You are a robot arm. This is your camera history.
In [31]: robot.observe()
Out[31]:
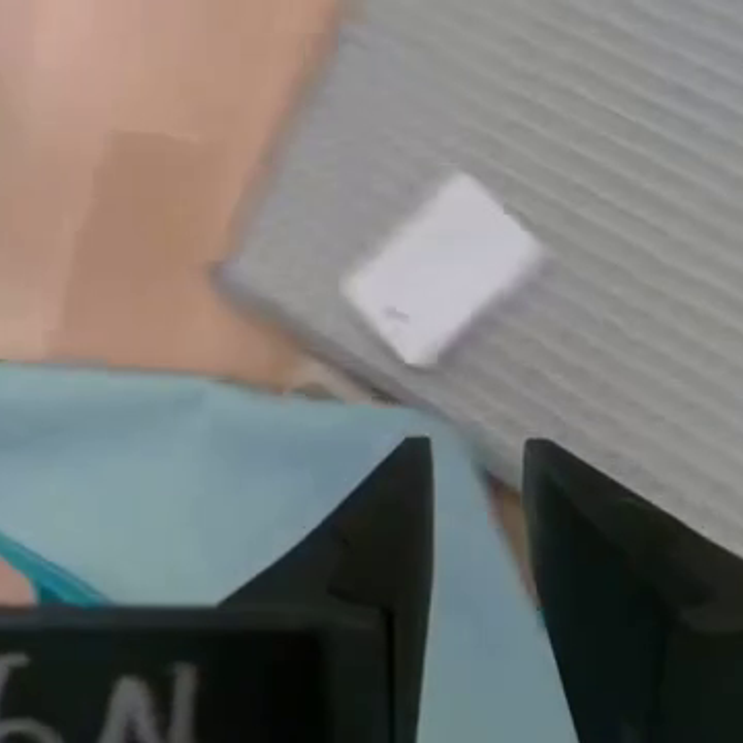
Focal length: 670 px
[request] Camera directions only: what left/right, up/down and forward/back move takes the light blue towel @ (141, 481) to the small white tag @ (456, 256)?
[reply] Right by 87 millimeters / up by 62 millimeters / forward by 4 millimeters
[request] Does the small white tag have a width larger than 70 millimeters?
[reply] No
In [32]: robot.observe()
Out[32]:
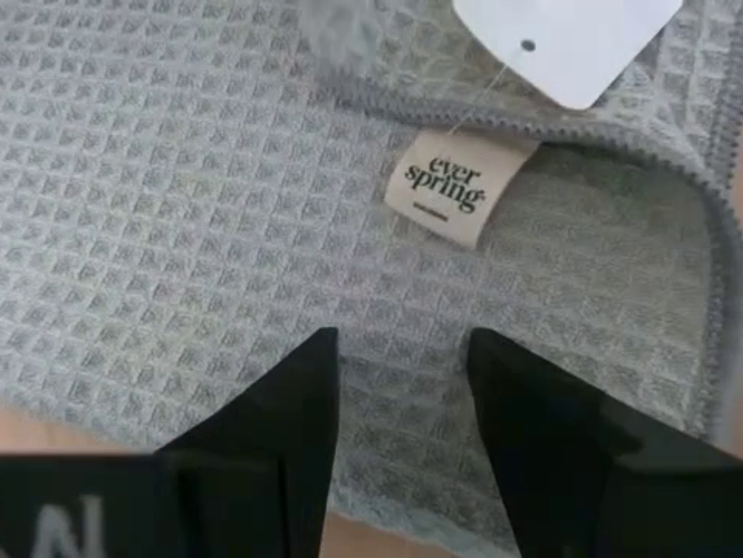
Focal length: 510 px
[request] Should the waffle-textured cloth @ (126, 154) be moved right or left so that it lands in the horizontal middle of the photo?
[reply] Right
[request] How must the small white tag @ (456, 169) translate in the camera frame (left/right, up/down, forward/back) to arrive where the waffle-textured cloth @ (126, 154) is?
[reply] Left by 80 millimeters / up by 8 millimeters / forward by 20 millimeters
